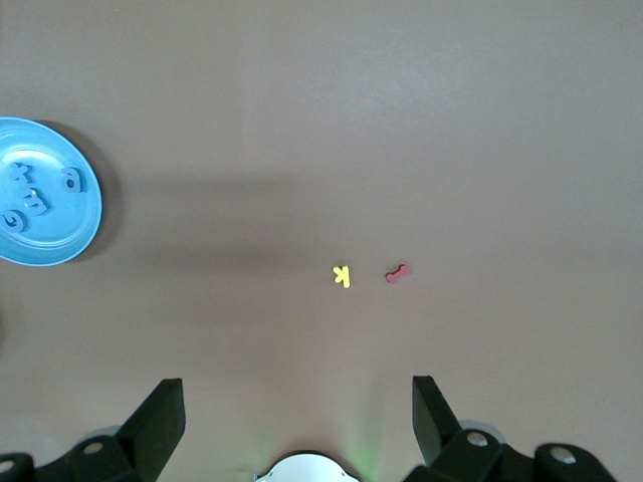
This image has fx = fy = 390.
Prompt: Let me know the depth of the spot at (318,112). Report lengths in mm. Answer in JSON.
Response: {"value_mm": 508}

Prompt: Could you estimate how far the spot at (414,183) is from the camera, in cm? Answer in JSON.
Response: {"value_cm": 53.7}

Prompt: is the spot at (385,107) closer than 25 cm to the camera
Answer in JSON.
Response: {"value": false}

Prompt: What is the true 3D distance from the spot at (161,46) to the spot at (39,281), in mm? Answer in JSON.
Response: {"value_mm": 385}

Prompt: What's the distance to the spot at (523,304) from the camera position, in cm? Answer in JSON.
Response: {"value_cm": 59.5}

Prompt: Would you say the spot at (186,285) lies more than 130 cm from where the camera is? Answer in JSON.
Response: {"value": false}

